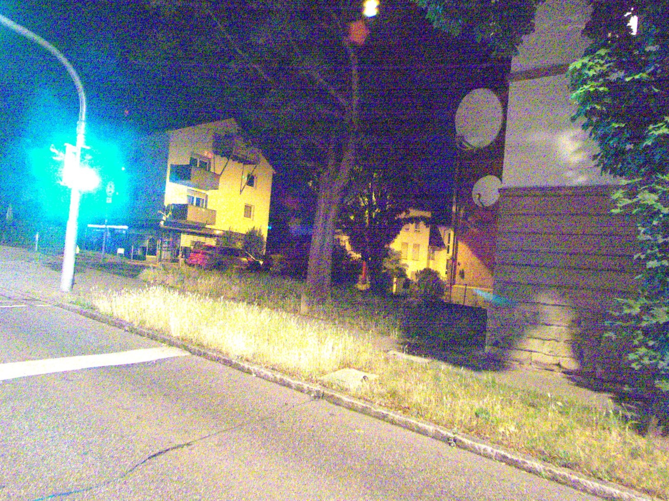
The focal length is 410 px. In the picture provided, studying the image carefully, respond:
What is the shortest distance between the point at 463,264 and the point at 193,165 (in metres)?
24.9

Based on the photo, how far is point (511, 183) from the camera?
723cm

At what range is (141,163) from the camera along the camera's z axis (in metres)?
31.7

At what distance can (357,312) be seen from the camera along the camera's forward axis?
34.1 feet

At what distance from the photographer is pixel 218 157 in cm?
3343

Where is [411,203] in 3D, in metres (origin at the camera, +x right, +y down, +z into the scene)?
(4.11, -2.39, 21.80)

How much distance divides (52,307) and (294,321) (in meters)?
4.49

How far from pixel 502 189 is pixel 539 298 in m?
2.10

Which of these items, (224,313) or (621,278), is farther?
(224,313)

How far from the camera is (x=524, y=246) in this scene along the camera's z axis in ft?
22.9

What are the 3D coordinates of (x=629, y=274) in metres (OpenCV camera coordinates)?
(4.51, 0.35, 6.15)

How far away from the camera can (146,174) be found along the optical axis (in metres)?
31.1

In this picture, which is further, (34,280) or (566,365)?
(34,280)

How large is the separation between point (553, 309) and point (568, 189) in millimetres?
1914

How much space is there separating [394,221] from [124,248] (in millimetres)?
21586

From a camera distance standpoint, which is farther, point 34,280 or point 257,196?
point 257,196

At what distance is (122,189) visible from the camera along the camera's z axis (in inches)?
1288

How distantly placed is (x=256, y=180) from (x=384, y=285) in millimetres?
22522

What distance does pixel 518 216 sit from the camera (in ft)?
23.2

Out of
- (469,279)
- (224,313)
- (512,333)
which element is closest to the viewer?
(512,333)

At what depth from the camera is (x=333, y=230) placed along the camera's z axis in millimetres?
12147

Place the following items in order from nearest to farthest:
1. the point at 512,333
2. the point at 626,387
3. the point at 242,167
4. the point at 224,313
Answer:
1. the point at 626,387
2. the point at 512,333
3. the point at 224,313
4. the point at 242,167

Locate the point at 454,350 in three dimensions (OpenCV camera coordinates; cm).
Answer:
(226, 181, 767)
